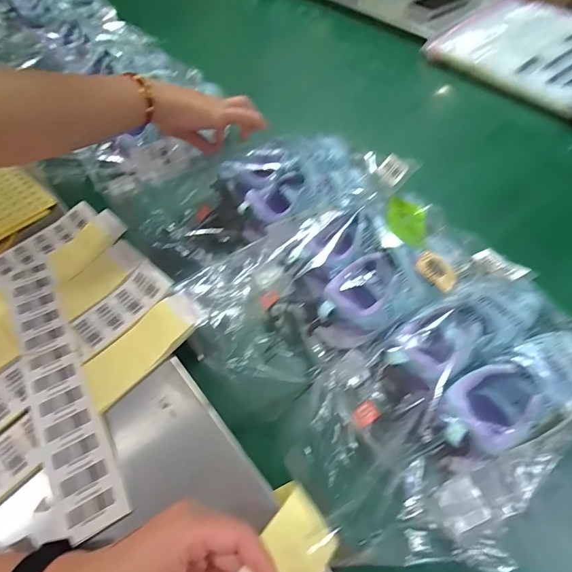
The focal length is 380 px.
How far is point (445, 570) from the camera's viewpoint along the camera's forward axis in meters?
0.31

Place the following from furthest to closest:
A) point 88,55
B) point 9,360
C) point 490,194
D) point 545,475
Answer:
1. point 88,55
2. point 490,194
3. point 9,360
4. point 545,475

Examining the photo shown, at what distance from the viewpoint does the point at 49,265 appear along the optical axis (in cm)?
46.2

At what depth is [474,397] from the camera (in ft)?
1.13

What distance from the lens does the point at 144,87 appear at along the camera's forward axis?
40.1cm

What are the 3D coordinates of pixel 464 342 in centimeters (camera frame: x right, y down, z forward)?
(16.6, 5.3, 35.5)

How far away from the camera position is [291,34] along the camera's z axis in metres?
1.22

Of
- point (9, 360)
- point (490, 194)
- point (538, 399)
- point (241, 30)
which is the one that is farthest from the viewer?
point (241, 30)

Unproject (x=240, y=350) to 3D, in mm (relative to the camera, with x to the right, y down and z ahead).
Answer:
(-43, 61, 361)

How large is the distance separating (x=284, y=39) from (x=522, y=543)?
1386mm

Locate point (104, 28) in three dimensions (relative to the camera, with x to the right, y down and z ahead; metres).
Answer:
(-0.361, -0.511, 0.754)

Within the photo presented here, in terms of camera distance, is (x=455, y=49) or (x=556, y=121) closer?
(x=556, y=121)

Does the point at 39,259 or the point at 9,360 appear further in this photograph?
the point at 39,259

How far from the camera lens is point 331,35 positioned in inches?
47.96

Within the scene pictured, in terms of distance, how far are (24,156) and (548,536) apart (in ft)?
1.84

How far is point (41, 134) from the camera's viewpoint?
34.6 centimetres

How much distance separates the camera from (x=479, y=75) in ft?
2.27

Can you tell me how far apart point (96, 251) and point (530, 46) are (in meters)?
0.83

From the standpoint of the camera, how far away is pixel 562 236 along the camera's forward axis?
0.51m

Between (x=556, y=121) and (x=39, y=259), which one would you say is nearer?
(x=39, y=259)

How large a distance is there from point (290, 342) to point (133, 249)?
21.7cm

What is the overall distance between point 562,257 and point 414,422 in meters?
0.35

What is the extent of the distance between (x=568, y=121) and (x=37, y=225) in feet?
2.67
